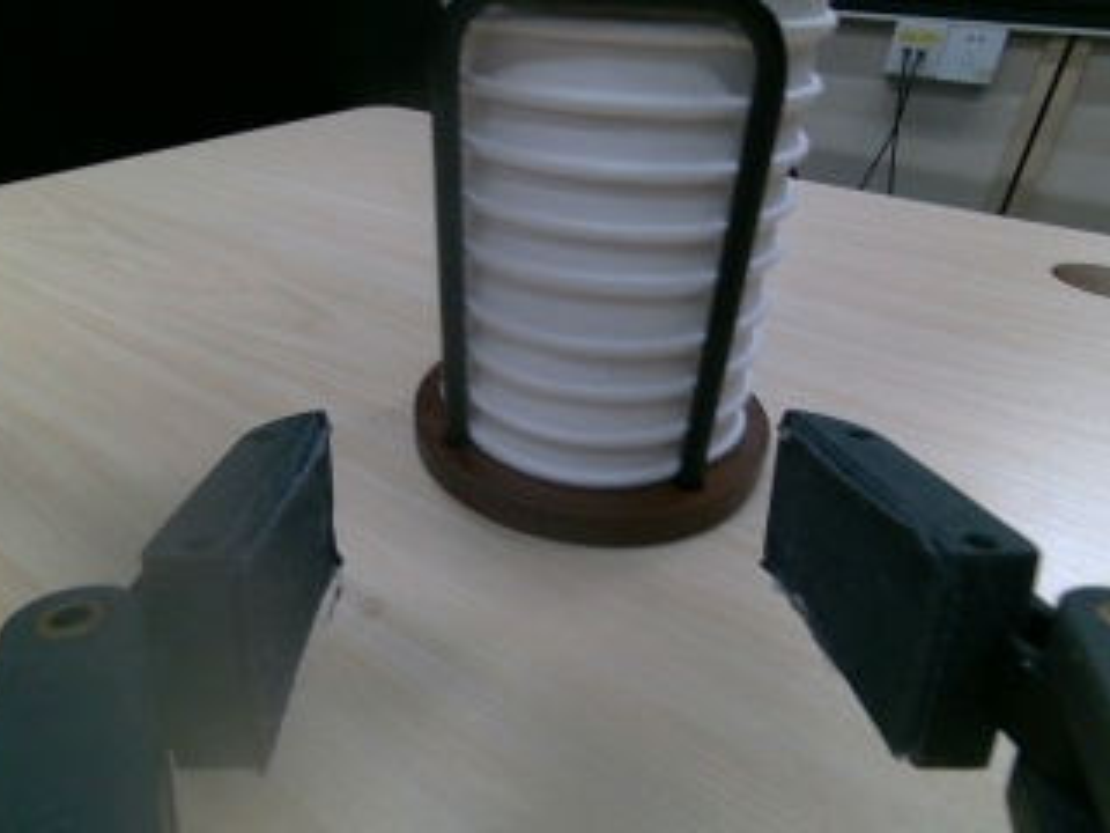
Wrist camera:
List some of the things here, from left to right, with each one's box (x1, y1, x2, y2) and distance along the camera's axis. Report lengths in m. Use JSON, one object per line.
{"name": "white ribbed lantern", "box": [416, 0, 836, 545], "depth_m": 0.153}
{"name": "white power outlet", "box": [885, 17, 950, 80], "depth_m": 1.291}
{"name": "white power outlet", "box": [937, 24, 1006, 83], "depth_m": 1.257}

